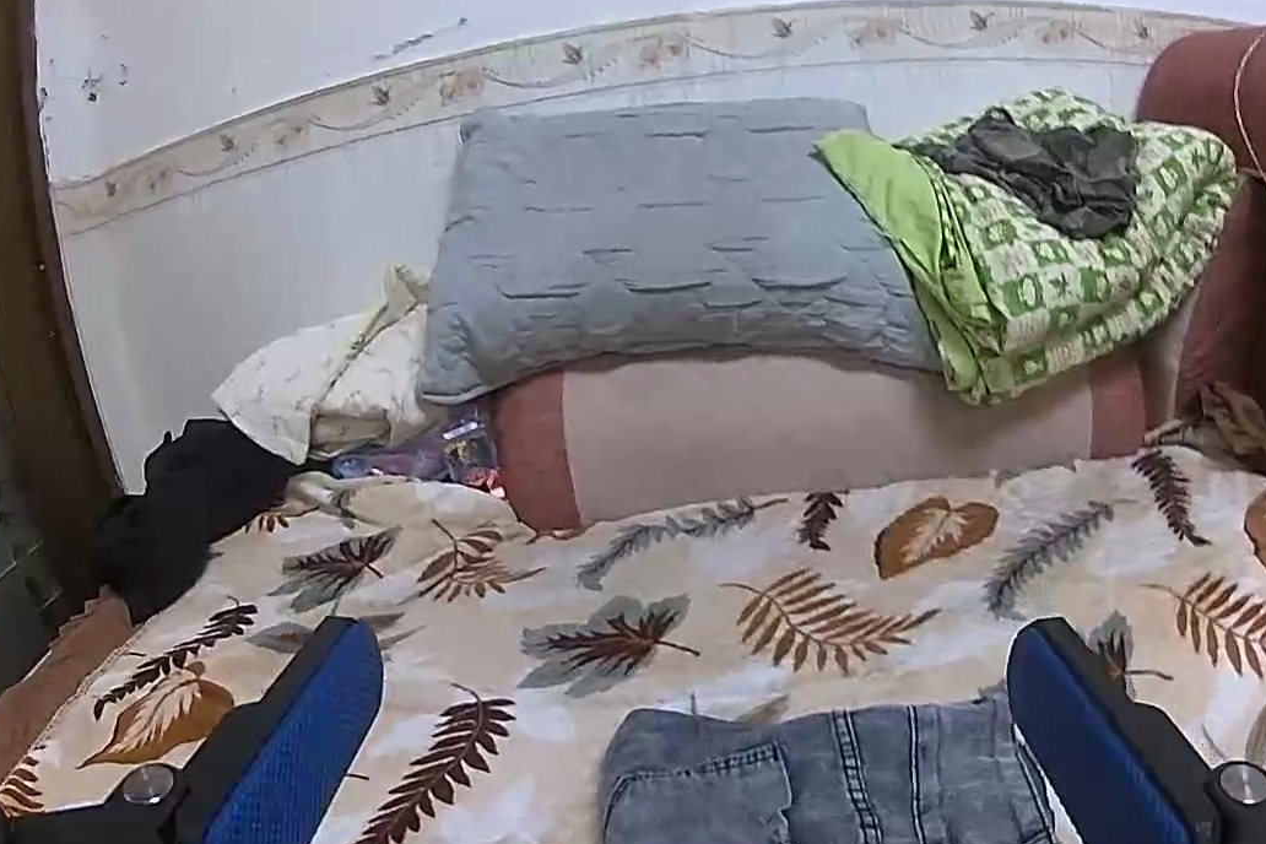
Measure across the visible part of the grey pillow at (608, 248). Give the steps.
Actual size ~ 51.7 cm
Endpoints: (437, 260), (876, 230)
Size in pixels = sqrt((876 - 437)**2 + (260 - 230)**2) = 440 px
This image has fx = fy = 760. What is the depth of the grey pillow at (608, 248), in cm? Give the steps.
Depth = focal length * actual size / size in pixels = 760 * 51.7 / 440 = 89.3 cm
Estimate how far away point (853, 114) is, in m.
0.954
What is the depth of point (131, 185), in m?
1.042
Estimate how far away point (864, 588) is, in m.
0.659
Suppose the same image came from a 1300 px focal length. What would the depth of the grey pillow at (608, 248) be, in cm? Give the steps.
Depth = focal length * actual size / size in pixels = 1300 * 51.7 / 440 = 152.8 cm
